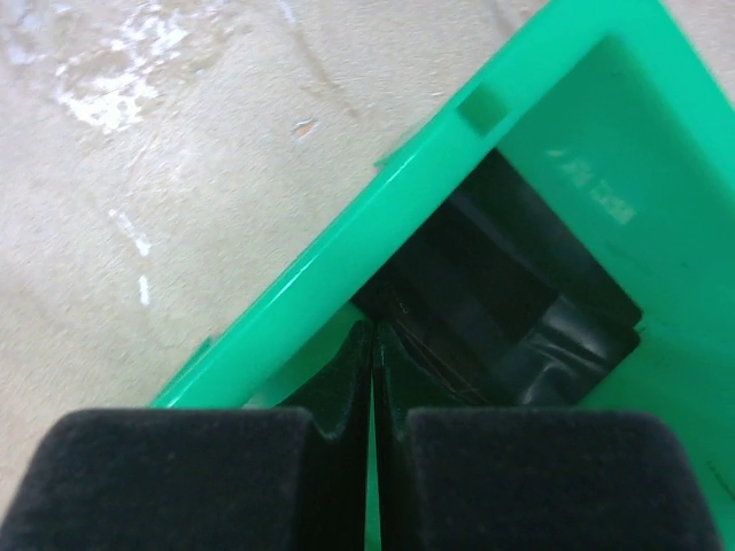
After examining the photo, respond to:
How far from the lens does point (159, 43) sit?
135 mm

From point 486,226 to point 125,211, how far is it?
0.378ft

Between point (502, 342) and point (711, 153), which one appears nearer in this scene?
point (711, 153)

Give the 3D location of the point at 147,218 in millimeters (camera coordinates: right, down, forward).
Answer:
(-72, -20, 141)

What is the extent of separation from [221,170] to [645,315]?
0.502 ft

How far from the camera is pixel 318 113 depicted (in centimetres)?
14.4

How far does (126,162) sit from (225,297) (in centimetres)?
5.1

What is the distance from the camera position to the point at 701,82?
78 millimetres

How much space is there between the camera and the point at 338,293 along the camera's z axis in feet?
0.24

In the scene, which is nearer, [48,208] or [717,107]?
[717,107]

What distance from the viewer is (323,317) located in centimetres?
7.5

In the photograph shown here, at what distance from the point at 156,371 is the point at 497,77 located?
0.13m

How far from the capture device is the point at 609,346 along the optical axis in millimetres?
160

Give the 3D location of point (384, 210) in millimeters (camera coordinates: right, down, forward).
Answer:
(1, -12, 73)

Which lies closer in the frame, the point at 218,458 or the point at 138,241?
the point at 218,458

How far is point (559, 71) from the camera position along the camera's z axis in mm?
74

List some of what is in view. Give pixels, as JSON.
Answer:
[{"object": "open green plastic bin", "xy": [643, 139]}]

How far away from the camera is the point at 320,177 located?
0.482 ft
